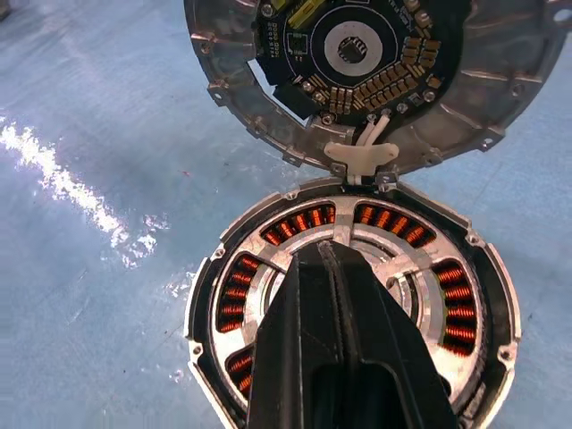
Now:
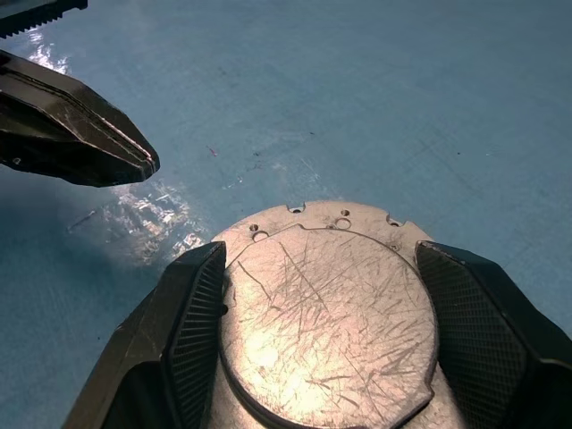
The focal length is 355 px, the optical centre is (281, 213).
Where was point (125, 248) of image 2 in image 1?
[128, 282]
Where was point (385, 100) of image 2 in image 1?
hidden
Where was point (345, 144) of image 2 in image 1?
hidden
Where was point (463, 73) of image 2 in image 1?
hidden
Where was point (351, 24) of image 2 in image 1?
hidden
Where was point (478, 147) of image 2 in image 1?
hidden
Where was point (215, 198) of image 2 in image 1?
[198, 214]
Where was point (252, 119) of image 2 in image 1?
[213, 132]
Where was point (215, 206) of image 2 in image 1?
[200, 221]
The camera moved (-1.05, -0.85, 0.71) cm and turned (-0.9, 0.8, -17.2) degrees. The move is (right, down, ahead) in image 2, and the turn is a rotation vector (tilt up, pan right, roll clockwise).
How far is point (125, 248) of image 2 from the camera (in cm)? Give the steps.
Same point in image 1: (128, 282)
Lens distortion: small
Without the rotation = (128, 282) rotated by (0.9, -0.8, 17.2) degrees = (110, 228)
Shift in y = 228 - 248 = -20 px
Pixels from centre = 228 - 213 = 15 px
Depth = (focal length · move down - pixels from centre · move ahead) / shift = (355 · (-0.85) - 15 · 0.71) / (-20) = (-301.75 - 10.65) / (-20) = -312.4 / (-20) = 15.6 cm
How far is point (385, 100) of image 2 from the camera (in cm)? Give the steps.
Same point in image 1: hidden, so can't triangulate
Depth ≈ 22.2 cm
